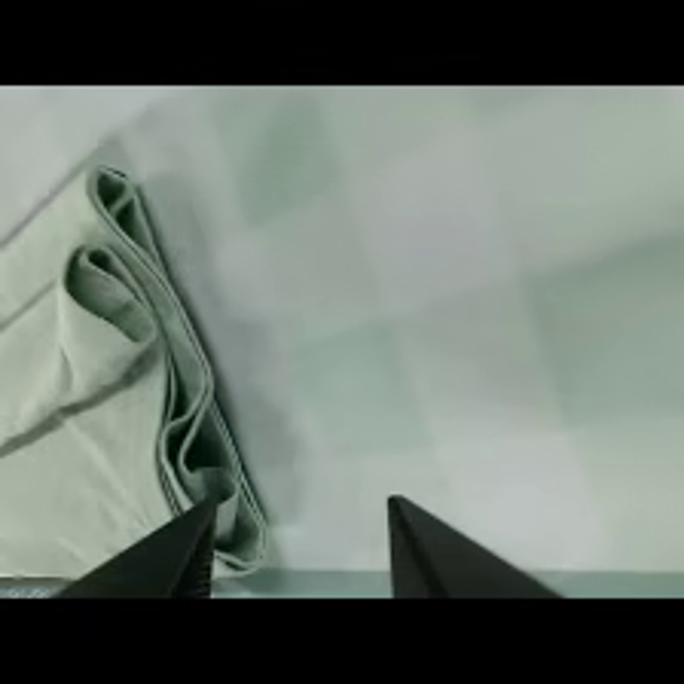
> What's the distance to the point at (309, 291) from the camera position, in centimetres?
22.9
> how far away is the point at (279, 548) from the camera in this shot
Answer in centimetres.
28.4
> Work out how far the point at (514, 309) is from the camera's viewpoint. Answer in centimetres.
18.7
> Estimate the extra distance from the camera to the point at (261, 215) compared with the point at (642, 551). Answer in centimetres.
4.8
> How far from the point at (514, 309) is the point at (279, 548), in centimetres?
14.5
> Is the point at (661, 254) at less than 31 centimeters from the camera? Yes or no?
yes
